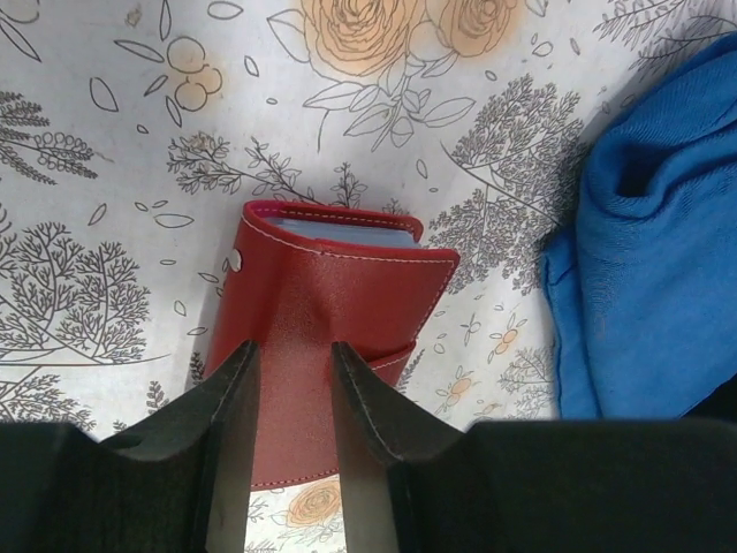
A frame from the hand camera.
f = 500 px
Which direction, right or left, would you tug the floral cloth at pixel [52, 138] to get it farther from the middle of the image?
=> left
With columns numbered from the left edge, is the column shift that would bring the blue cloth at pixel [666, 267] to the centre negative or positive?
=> negative
